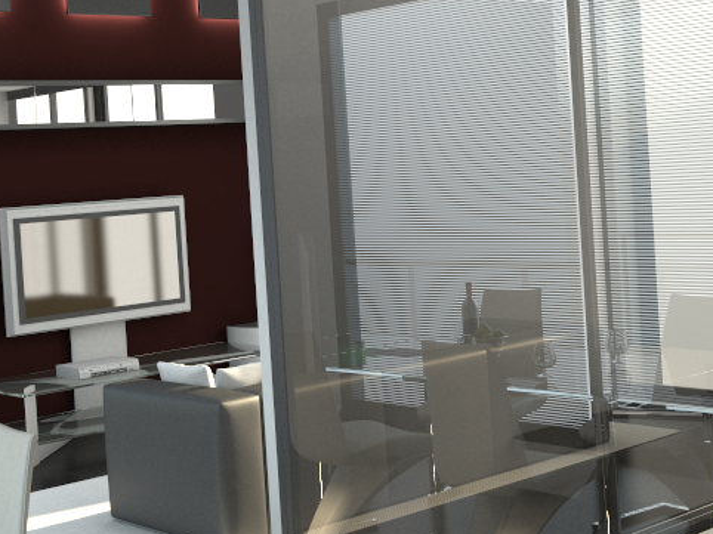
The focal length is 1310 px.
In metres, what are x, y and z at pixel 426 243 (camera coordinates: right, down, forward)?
(0.19, -0.07, 3.62)

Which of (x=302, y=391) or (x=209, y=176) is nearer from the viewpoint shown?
(x=302, y=391)

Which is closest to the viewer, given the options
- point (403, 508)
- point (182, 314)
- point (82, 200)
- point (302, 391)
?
point (403, 508)

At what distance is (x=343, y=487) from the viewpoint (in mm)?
3954

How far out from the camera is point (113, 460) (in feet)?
20.1

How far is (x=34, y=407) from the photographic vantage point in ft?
24.9

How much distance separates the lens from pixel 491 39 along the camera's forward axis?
11.1 ft

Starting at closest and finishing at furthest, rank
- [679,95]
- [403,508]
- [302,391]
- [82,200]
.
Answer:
[679,95], [403,508], [302,391], [82,200]

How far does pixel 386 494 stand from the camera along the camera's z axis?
12.6 ft

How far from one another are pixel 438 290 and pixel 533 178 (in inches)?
17.7

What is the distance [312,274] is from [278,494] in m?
0.73

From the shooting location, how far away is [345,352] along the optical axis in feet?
12.8

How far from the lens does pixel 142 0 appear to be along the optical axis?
887 centimetres

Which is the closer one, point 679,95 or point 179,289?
point 679,95

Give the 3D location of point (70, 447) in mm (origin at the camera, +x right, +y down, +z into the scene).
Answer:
(-1763, 1114, 8039)

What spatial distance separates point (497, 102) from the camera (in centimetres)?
340

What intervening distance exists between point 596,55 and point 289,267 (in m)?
1.27

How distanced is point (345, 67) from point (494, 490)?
1.25 m

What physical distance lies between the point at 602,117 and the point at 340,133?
35.3 inches

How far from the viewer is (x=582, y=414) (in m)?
3.31

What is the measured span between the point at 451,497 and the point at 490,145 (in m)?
0.97

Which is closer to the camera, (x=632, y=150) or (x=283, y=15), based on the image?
(x=632, y=150)

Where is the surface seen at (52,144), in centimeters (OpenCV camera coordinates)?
(-199, -80, 844)
